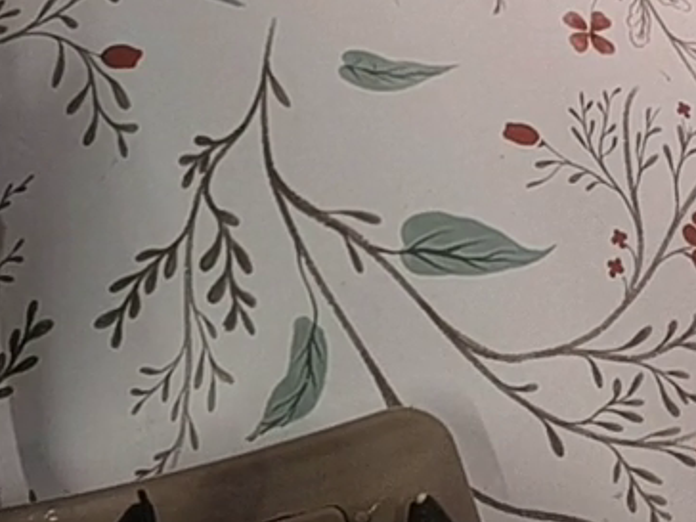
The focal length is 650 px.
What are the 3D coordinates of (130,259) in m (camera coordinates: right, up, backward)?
(-0.048, 0.000, -0.139)

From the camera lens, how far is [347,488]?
0.104 meters

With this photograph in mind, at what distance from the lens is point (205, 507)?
104mm

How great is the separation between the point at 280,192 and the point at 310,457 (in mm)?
59

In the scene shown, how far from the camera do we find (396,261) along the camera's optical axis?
13.6cm

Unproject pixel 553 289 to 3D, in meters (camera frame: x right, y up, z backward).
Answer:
(0.043, -0.007, -0.133)

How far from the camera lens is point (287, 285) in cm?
13.6

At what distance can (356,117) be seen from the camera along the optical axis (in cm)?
14.5

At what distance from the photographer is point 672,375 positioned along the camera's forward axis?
12.7 cm

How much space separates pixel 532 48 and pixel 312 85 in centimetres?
5.5

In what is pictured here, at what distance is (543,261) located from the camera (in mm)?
135

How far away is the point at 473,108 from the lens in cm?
14.5

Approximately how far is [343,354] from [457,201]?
0.041m

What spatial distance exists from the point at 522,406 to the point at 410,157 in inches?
2.30

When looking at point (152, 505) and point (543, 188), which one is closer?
point (152, 505)

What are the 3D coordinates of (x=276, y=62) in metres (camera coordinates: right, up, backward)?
(-0.017, 0.048, -0.150)

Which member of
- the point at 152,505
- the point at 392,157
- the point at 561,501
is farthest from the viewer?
the point at 392,157

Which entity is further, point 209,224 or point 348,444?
point 209,224

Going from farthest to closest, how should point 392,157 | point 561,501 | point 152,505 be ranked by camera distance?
1. point 392,157
2. point 561,501
3. point 152,505

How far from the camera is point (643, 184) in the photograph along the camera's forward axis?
0.453 feet

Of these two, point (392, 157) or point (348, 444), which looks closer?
point (348, 444)

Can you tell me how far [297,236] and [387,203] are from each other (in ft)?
0.067
